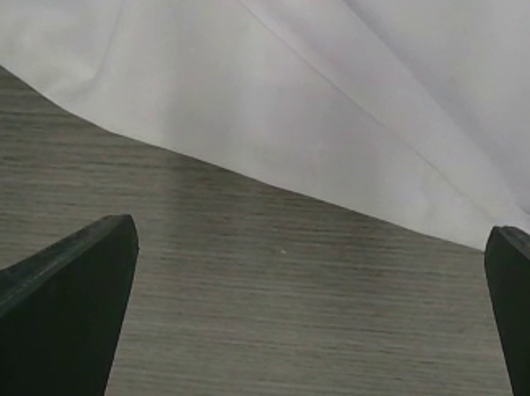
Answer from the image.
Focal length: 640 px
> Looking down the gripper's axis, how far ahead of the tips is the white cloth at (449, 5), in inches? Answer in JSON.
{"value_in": 4.7}
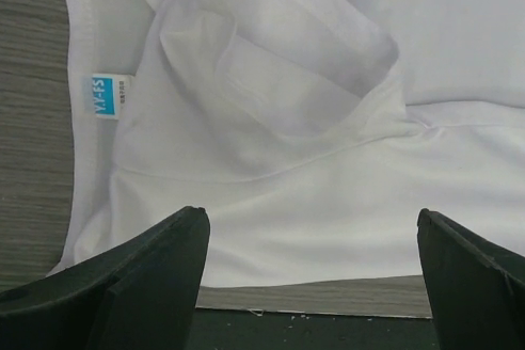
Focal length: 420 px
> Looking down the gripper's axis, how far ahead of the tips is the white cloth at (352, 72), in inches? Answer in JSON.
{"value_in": 4.9}
